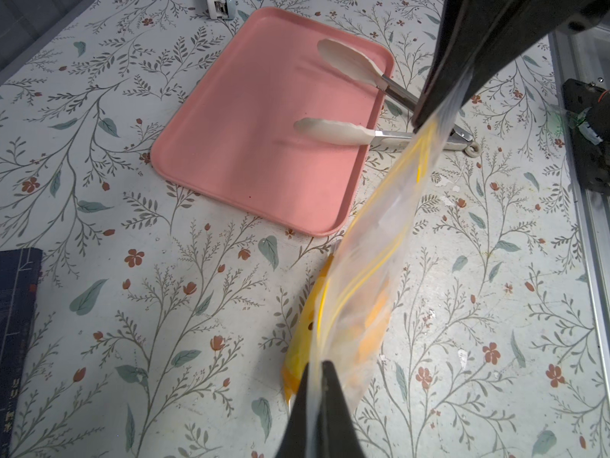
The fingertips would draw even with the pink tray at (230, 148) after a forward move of 238 mm.
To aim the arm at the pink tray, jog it 100 mm to the left and 32 mm up.
